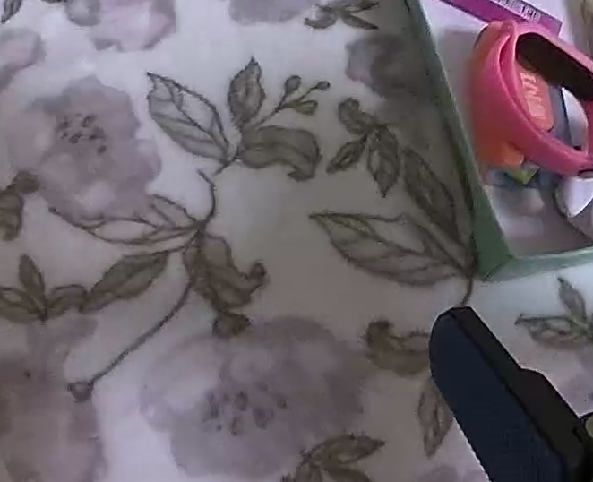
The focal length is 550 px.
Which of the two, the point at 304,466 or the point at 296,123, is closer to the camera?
the point at 304,466

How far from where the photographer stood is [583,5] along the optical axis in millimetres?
245

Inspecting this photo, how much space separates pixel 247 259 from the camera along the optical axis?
20.9 cm

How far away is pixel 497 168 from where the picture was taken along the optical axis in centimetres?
20.4

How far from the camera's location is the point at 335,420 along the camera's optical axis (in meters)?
0.19

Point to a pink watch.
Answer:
(530, 95)

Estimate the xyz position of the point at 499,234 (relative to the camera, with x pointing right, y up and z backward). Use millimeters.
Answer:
(69, 0, -179)

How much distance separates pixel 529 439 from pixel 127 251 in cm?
16.8

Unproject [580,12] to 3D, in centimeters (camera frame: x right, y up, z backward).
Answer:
(15.6, 11.1, -24.6)

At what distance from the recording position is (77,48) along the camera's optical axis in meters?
0.24

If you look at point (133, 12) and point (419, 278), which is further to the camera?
point (133, 12)

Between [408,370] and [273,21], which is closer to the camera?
[408,370]

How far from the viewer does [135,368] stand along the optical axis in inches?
7.65

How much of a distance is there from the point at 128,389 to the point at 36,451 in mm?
45

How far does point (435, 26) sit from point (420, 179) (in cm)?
8.0

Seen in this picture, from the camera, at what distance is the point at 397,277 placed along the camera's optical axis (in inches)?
8.14

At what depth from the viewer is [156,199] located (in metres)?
0.22

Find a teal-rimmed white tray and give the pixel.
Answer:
(539,254)
